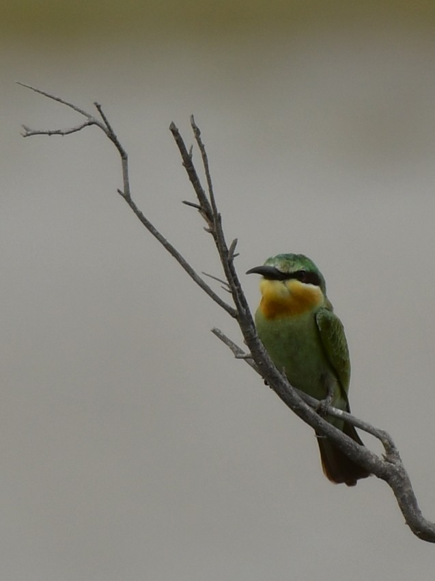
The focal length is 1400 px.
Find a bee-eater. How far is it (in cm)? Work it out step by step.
Position in the image: (308, 346)
Edge pixels: (279, 254), (353, 484)
Size in the image = √((353 − 279)² + (484 − 254)²) = 242 px
Real size ≈ 20.0 cm
Depth = focal length × real size / size in the image = 1400 × 20.0 / 242 = 115.7 cm
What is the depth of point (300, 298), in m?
1.148
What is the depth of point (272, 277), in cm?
113.6
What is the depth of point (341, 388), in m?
1.192
